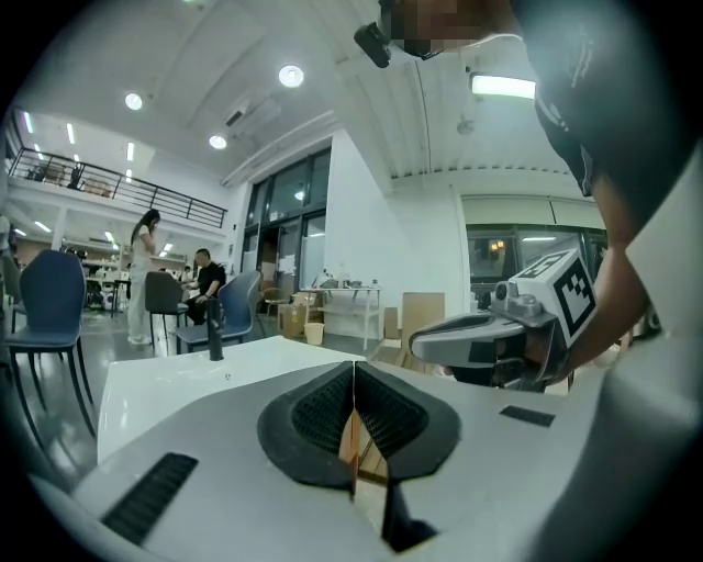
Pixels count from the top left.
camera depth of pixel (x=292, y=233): 3.880 metres
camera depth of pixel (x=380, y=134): 1.618 metres
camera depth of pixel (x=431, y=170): 2.207 metres
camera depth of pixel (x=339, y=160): 3.110 metres
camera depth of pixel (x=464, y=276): 2.076 metres
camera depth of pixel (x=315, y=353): 0.516 metres
